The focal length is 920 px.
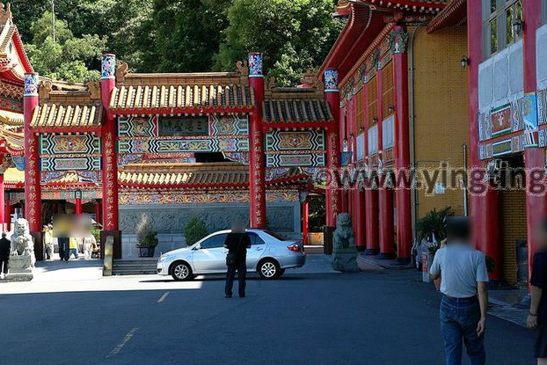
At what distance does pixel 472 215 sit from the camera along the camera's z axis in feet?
70.9

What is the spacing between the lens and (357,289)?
21.5 m

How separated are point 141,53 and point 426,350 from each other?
171 ft

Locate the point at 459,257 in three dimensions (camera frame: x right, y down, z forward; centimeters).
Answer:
(166, 67, 829)

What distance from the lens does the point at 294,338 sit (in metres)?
13.0

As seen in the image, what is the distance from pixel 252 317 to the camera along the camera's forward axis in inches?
620

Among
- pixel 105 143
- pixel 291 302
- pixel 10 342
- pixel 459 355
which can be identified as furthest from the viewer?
pixel 105 143

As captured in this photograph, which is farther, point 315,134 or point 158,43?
point 158,43

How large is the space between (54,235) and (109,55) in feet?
37.8

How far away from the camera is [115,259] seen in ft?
105

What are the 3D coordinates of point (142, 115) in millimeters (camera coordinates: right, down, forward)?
(-5107, -2597, 35447)

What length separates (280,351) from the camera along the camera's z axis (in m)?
11.7

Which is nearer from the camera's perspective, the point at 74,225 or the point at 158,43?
the point at 74,225

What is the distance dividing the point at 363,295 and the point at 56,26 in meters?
56.9

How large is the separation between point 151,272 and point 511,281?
13951 mm

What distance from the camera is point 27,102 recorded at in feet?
115

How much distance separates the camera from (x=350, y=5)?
2792 cm

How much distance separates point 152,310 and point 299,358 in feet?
21.4

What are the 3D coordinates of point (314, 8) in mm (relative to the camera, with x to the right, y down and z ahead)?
(2197, -9376, 49413)

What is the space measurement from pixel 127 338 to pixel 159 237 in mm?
28321

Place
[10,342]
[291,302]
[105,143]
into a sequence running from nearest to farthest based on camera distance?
[10,342]
[291,302]
[105,143]

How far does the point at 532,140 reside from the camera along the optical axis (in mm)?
16692

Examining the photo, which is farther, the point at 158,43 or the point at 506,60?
the point at 158,43
